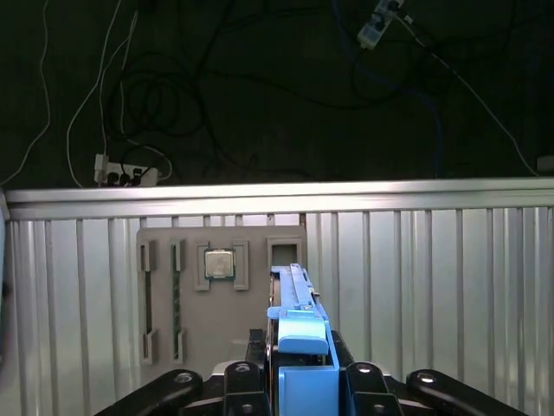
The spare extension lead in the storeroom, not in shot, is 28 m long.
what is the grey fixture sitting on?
the ribbed metal table
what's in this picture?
A black gripper with a bright blue part between its fingers, over a ribbed metal table with a grey fixture, and loose cables on the dark floor beyond.
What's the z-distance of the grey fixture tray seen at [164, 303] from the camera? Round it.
0.4 m
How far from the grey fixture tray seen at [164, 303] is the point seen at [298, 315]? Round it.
0.3 m
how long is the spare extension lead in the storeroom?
The spare extension lead is 28 m long.
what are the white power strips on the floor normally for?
powering several plugged-in devices
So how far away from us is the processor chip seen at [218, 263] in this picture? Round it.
0.4 m
